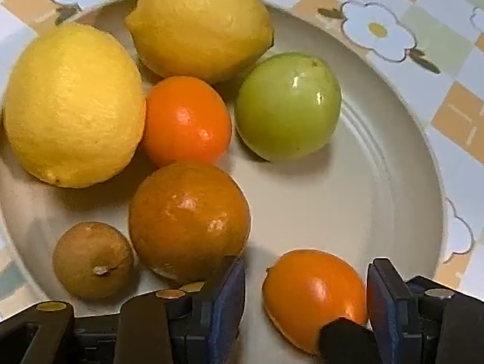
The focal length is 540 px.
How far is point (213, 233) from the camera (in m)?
0.179
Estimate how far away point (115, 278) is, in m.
0.173
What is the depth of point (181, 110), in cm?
20.8
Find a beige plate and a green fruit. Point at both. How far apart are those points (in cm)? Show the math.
Beige plate: pixel (361, 200), depth ≈ 25.7 cm
Green fruit: pixel (289, 101), depth ≈ 22.4 cm
Offset in the image plane ≈ 5.6 cm
Depth offset = 25.7 - 22.4 = 3.3 cm
Straight-line distance = √(offset in the image plane² + depth offset²) = √(5.6² + 3.3²) = 6.5 cm
